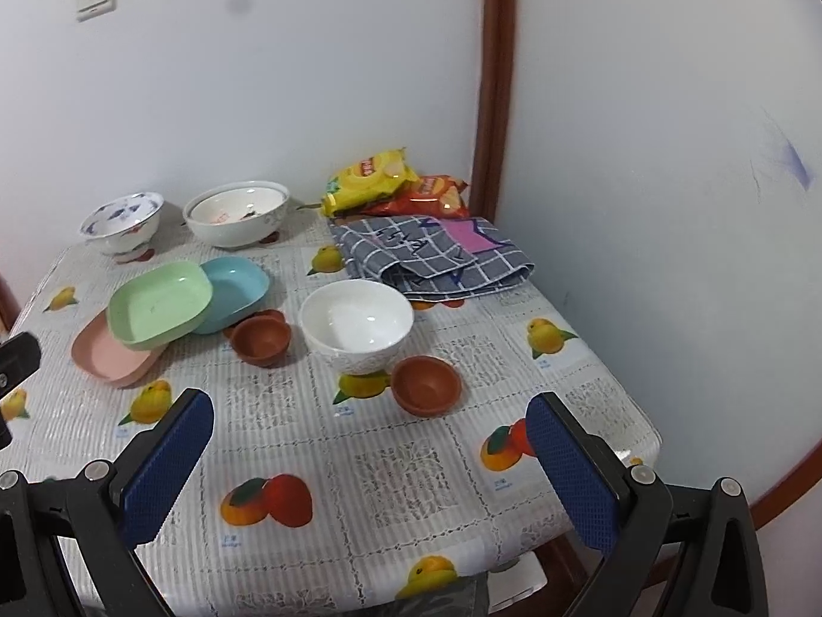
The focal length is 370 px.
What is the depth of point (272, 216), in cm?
58.9
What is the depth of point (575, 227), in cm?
58.7
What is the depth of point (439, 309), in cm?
49.7
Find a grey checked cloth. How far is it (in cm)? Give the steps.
Location: (430, 259)
Endpoints: (343, 258), (527, 258)
Apparent size = 527 - 343 = 184 px
Real size ≈ 27.4 cm
Distance = focal length · real size / apparent size = 370 · 27.4 / 184 = 55.1 cm
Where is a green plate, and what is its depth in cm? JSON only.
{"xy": [161, 305], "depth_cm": 43.6}
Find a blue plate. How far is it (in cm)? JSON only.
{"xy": [241, 283], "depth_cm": 52.0}
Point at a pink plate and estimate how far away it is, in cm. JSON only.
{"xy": [98, 354], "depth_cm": 39.7}
